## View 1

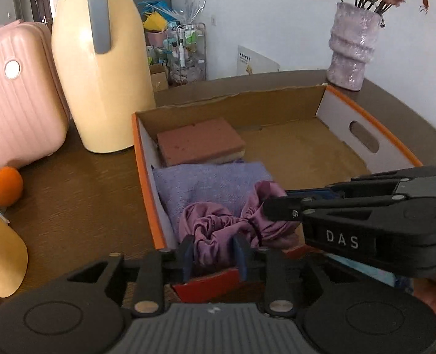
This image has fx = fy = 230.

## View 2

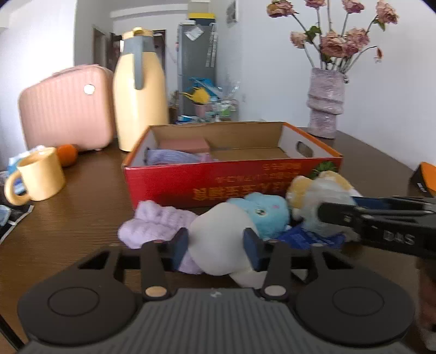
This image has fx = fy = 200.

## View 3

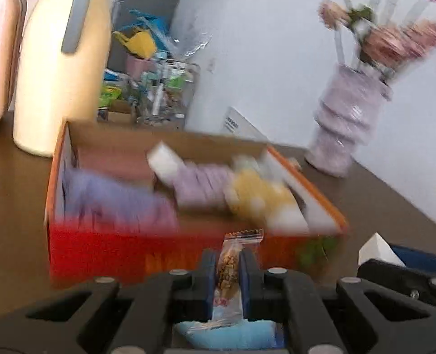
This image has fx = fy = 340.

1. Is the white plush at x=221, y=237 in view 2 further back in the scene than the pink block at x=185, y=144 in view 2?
no
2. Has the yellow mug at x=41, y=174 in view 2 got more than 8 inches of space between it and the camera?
yes
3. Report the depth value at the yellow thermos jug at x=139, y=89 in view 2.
Roughly 16.1 inches.
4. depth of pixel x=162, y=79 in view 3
Around 82.5 inches.
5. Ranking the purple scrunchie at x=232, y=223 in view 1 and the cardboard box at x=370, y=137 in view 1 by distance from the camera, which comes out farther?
The farther one is the cardboard box.
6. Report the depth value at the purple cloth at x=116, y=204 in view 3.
About 13.6 inches from the camera.
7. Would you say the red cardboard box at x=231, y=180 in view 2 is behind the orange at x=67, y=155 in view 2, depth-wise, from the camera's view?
no
